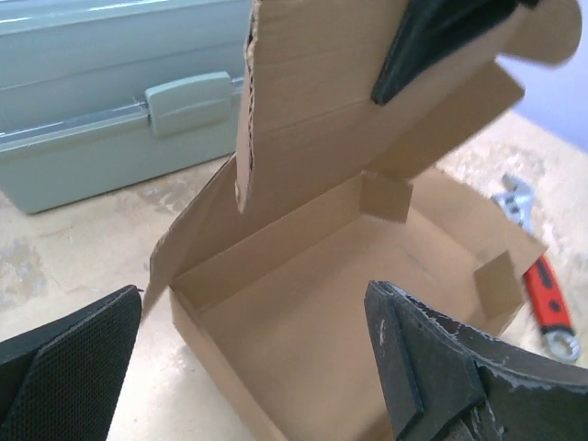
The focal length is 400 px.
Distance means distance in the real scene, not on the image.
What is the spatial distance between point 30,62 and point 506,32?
37.1cm

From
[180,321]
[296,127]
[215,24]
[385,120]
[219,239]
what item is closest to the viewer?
[296,127]

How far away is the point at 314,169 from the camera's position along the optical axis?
0.936 feet

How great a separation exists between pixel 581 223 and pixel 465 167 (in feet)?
0.532

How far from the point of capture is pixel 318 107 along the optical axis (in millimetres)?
194

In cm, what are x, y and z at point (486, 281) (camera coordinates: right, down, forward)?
(20.8, 6.6, 43.3)

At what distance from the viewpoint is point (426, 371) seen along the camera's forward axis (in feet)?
0.316

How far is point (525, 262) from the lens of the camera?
444 mm

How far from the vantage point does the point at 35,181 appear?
0.389 meters

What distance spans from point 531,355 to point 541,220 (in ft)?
1.701

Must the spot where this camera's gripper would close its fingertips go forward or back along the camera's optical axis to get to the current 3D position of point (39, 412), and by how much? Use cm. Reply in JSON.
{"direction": "back", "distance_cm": 7.0}

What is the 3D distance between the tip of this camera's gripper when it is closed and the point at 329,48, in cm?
10.3

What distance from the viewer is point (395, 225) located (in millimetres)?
484

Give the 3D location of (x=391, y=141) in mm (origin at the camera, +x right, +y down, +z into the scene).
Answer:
(85, -69, 348)

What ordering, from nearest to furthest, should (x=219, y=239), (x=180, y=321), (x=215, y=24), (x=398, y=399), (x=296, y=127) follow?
(x=398, y=399), (x=296, y=127), (x=219, y=239), (x=180, y=321), (x=215, y=24)

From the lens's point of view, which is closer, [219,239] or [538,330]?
[219,239]

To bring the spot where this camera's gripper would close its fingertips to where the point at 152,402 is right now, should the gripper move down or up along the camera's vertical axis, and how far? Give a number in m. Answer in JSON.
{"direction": "down", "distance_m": 0.130}

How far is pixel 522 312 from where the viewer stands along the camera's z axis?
433 millimetres

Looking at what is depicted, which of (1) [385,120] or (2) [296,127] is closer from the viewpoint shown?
(2) [296,127]

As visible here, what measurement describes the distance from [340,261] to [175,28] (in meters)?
0.289

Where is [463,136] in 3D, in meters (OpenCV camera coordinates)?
(0.157, -0.078, 0.372)

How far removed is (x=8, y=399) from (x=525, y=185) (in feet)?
1.982

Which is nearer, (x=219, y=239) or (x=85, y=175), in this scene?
(x=219, y=239)

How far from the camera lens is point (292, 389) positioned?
35.0 centimetres

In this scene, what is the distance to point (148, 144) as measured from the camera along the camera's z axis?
0.426 meters

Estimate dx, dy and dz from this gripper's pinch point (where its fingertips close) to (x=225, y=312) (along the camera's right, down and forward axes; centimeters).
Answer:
(-5.4, 6.4, 23.5)

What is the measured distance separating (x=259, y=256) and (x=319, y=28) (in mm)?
261
